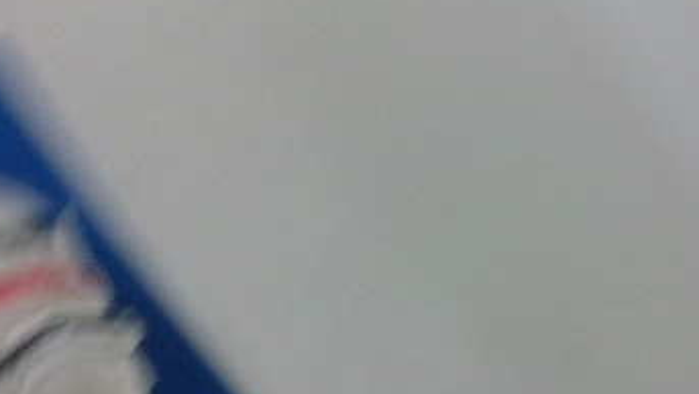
how far away is the shoe at (19, 352) from the camera in this shot
Tell me briefly. Maybe 0.306m.
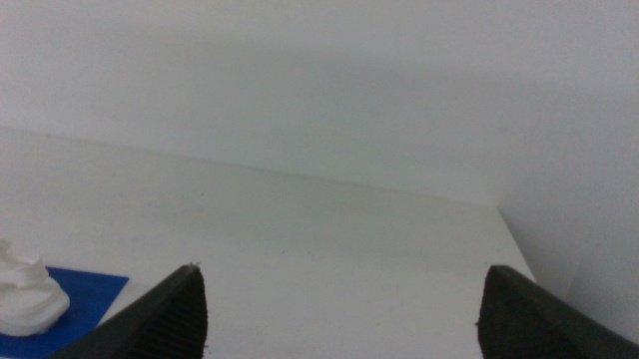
how far away is the shoe at (25, 293) from the camera in this shot
Tell me briefly. Maybe 0.331m.
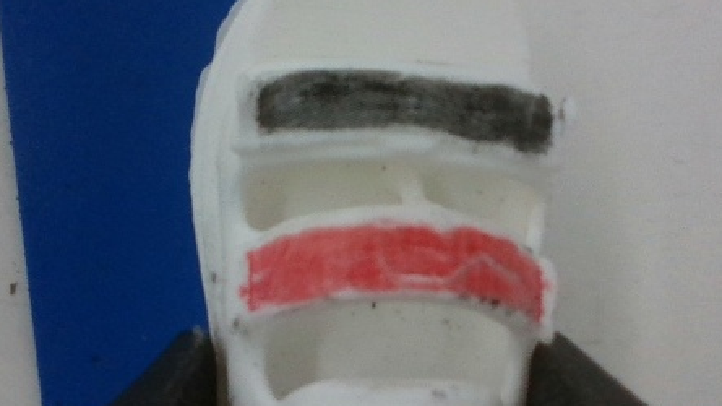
how far away is the mat at (107, 117) from the camera in this shot
Tell me briefly. Maybe 0.183m.
